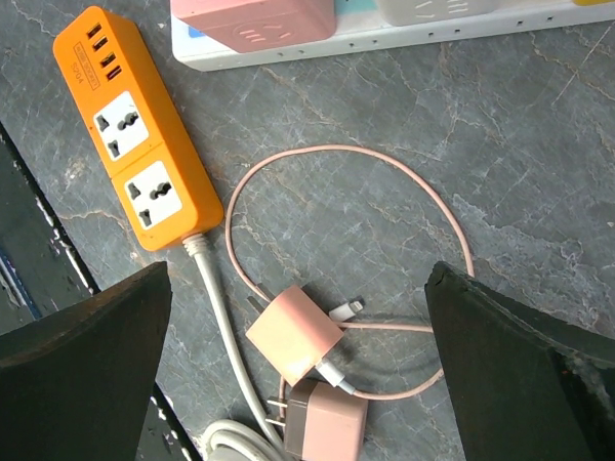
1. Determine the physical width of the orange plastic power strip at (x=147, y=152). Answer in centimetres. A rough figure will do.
6 cm
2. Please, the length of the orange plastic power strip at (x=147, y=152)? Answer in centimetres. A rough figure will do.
16 cm
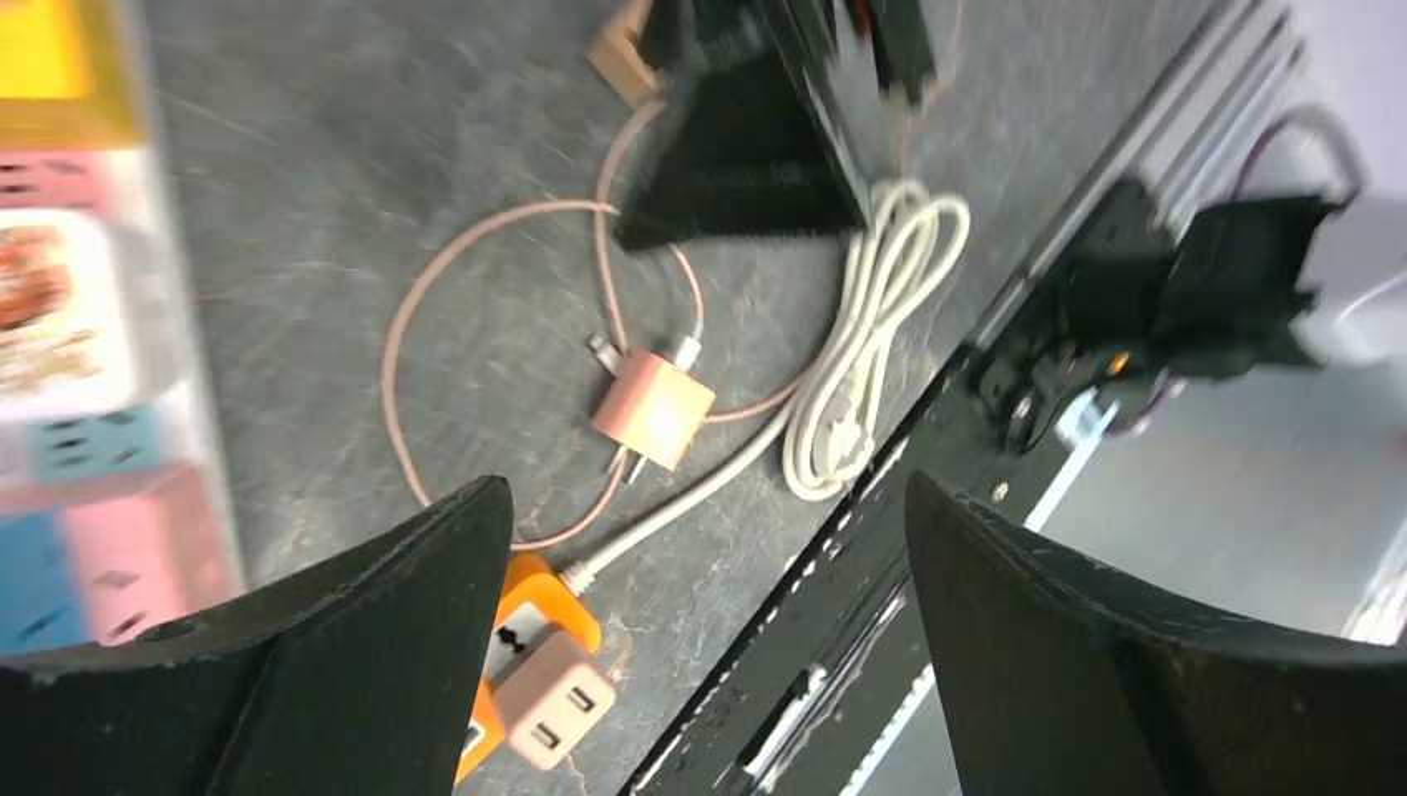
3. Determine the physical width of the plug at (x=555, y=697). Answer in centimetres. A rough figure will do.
4 cm
